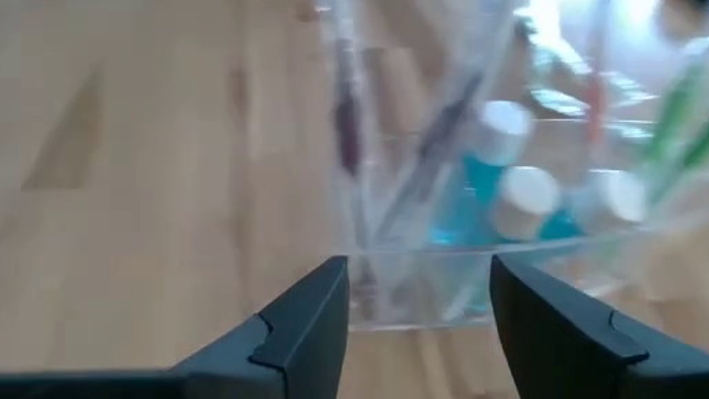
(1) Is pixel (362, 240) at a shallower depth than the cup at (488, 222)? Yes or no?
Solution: No
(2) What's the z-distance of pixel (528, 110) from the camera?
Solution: ~0.343 m
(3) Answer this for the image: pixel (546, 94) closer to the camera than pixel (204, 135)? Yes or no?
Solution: No
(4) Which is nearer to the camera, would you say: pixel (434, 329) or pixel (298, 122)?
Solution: Pixel (434, 329)
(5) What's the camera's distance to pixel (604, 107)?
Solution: ~0.352 m
